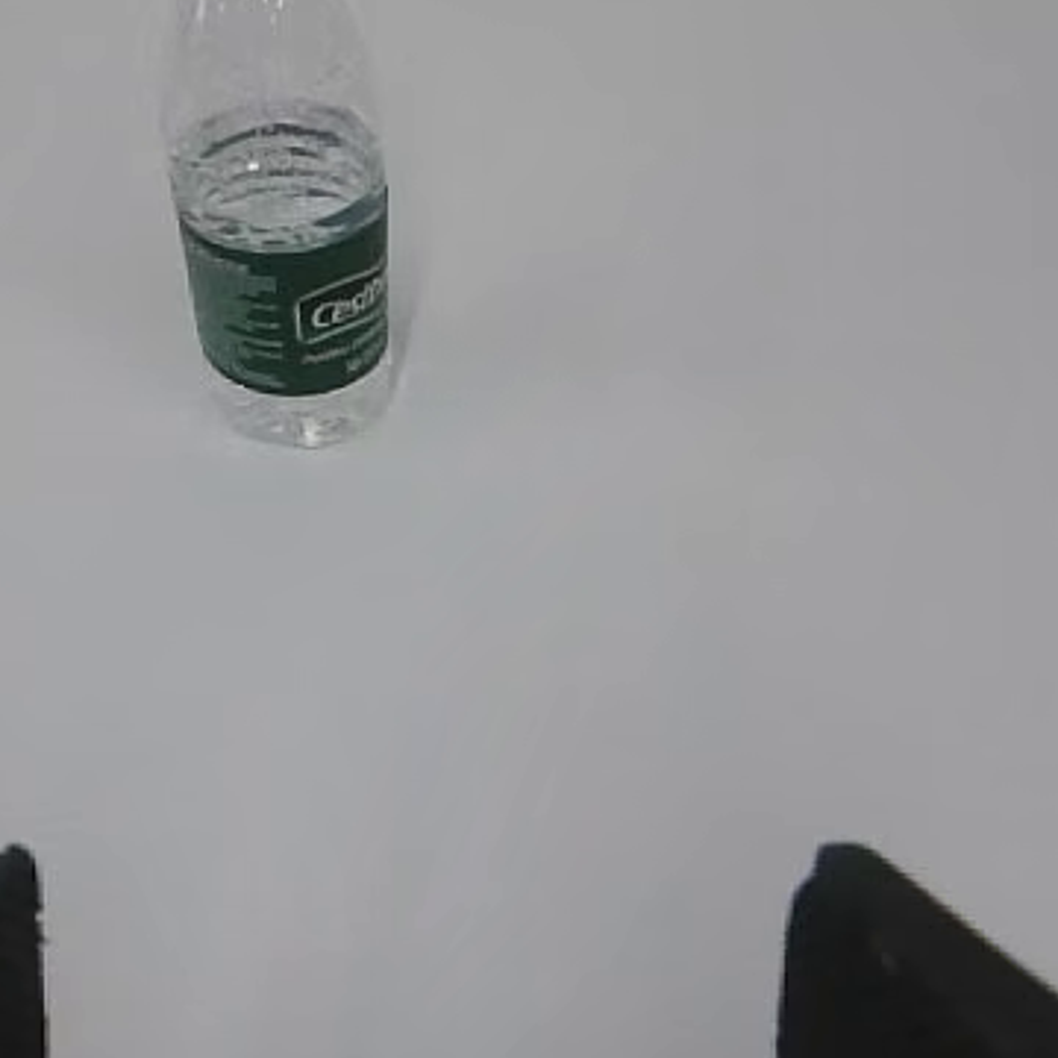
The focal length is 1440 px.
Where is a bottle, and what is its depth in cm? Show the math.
Position in the image: (280, 207)
Opposite edges: (173, 204), (386, 178)
Span in pixels = √((386 - 173)² + (204 - 178)²) = 215 px
Actual span ≈ 5.9 cm
Depth = focal length × actual span / span in pixels = 1440 × 5.9 / 215 = 39.5 cm
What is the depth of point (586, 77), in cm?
57.5
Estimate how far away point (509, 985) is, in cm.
34.9
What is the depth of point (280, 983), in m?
0.35
